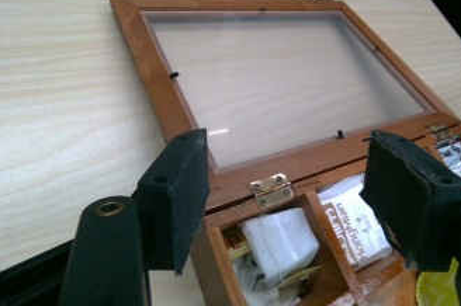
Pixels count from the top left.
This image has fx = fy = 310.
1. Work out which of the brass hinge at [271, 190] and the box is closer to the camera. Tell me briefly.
It looks like the brass hinge is nearer.
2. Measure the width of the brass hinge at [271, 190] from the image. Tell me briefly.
Roughly 14 mm.
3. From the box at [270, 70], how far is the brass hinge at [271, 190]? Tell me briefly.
approx 147 mm
